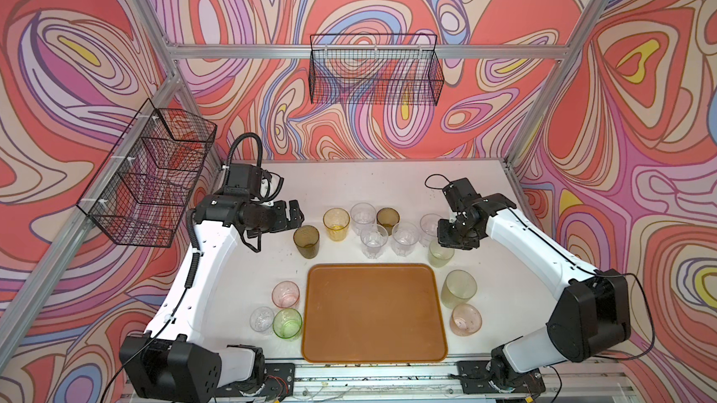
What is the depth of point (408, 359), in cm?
78.1
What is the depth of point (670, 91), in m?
0.642
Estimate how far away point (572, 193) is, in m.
0.923
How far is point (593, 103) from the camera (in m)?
0.840
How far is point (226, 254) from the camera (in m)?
0.493
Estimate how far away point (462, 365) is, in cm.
76.9
